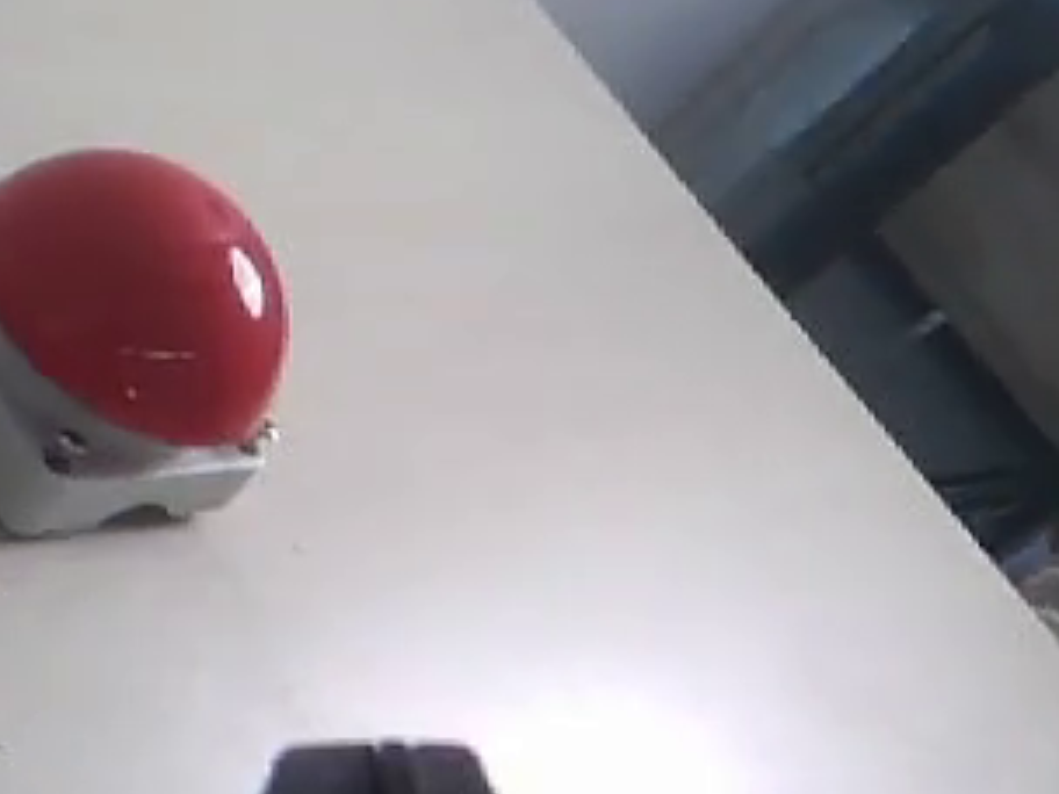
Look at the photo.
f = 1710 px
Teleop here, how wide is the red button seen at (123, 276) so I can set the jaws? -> Roughly 3.4 in.
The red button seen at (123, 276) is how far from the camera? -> Roughly 16.5 in.
